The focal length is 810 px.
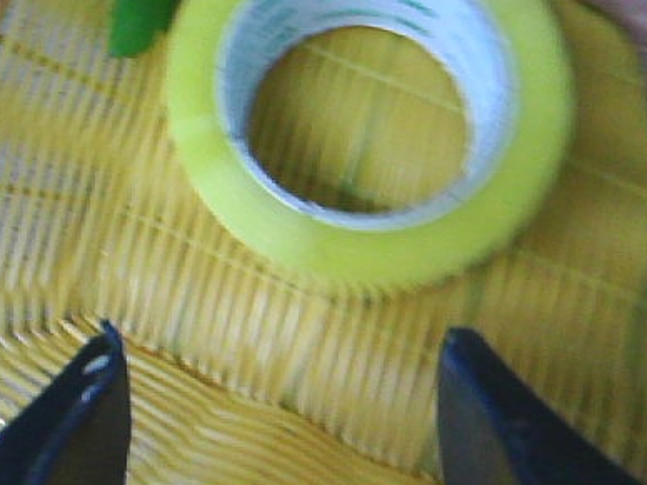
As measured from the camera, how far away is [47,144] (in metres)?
0.244

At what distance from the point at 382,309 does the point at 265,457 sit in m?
0.060

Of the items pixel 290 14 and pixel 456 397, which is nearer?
pixel 456 397

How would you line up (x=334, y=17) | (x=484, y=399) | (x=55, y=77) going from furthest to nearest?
(x=334, y=17), (x=55, y=77), (x=484, y=399)

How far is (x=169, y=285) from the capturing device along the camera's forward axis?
262 mm

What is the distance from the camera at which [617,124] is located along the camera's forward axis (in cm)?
27.2

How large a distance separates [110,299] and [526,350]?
0.131 metres

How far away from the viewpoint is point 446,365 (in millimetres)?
110

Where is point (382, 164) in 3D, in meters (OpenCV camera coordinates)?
(0.020, -0.026, 0.273)

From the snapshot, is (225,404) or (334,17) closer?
(225,404)

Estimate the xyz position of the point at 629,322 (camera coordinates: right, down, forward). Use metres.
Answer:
(0.093, 0.024, 0.261)

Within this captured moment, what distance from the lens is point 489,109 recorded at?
238 mm

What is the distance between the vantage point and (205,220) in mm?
266

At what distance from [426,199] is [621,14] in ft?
0.274

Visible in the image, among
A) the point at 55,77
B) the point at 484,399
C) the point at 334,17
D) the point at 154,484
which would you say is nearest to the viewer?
the point at 484,399

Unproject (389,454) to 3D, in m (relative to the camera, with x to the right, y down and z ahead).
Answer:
(0.019, 0.063, 0.254)

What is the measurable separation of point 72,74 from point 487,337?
0.153 m

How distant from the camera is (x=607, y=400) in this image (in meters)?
0.257

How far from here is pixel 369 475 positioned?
0.244 metres

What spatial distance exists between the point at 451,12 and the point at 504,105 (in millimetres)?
37

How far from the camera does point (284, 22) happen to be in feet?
0.842

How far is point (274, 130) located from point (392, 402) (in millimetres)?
96

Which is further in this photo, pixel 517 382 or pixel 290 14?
pixel 290 14
